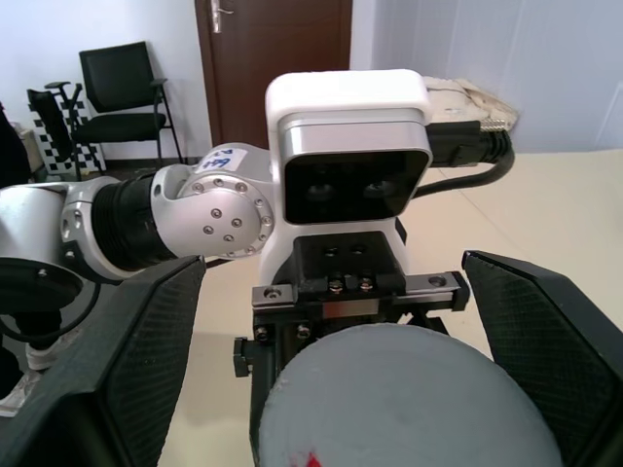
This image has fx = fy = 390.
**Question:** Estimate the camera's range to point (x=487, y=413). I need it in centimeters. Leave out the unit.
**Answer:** 7.2

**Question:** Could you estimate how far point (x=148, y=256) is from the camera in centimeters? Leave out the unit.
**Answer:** 22.7

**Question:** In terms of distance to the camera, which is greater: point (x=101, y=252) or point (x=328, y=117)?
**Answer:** point (x=101, y=252)

